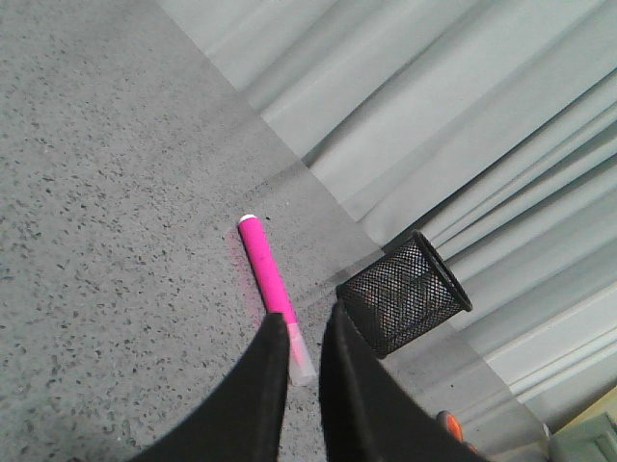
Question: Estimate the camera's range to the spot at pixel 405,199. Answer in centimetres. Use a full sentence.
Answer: The z-distance from the camera to the spot at pixel 405,199 is 80.0 centimetres.

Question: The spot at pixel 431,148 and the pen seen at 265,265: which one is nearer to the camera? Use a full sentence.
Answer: Of the pen seen at 265,265 and the spot at pixel 431,148, the one nearer the lens is the pen seen at 265,265.

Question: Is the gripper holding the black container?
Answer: No, it isn't

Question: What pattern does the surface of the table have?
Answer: Fine grey speckles

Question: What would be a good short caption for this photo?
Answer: Pink marker near a black mesh cup

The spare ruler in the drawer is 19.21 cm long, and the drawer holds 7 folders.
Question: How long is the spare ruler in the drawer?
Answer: The spare ruler is 19.21 cm long.

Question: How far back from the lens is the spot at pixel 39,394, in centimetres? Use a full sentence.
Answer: The range from the camera to the spot at pixel 39,394 is 14.9 centimetres.

